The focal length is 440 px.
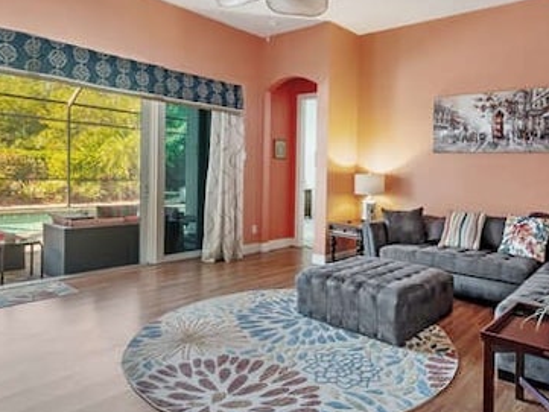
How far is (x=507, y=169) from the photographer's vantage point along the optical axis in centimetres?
472

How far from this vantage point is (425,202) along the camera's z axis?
550 cm

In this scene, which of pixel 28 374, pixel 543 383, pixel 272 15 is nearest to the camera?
pixel 543 383

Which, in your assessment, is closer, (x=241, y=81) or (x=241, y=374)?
(x=241, y=374)

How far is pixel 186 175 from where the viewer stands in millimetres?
6279

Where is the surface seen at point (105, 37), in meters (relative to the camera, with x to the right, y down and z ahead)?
(-1.78, -1.83, 4.86)

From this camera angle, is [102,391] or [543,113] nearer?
[102,391]

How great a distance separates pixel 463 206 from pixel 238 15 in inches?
147

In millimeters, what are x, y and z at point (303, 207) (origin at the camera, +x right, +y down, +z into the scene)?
(511, 8, 7236)

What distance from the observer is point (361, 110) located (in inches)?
241

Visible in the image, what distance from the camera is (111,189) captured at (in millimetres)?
7015

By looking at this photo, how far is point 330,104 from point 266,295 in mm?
2703

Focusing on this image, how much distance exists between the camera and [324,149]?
582 cm

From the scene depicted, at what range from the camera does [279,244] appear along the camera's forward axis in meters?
7.04

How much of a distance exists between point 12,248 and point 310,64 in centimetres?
437

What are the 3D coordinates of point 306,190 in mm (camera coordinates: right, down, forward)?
(609, -291, 7853)

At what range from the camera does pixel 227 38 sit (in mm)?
6000

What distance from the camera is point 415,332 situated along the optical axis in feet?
10.8

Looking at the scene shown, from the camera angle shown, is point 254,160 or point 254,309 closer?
point 254,309

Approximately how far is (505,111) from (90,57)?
4.55 metres

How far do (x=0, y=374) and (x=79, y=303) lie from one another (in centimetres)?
140

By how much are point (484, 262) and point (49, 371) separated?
359 centimetres

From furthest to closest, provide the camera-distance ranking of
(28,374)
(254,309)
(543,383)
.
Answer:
(254,309)
(28,374)
(543,383)
